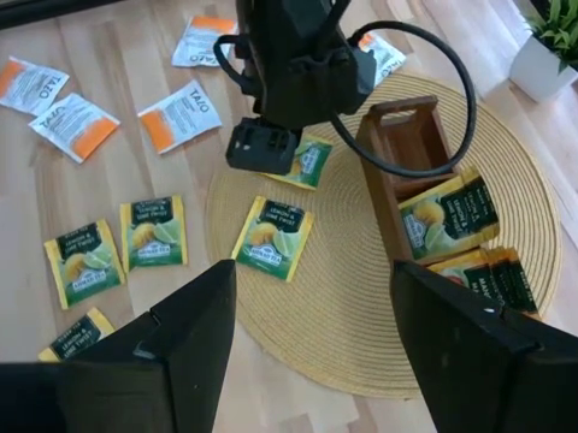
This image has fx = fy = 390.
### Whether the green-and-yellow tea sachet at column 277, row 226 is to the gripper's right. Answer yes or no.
no

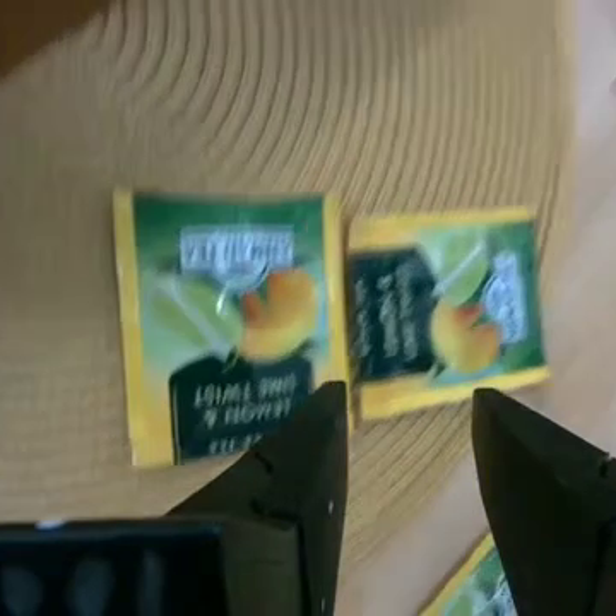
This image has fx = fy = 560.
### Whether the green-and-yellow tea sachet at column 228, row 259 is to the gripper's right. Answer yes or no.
no

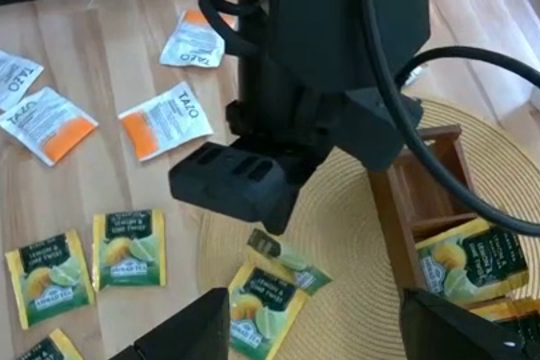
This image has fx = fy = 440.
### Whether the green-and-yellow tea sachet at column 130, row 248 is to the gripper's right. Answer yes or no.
no

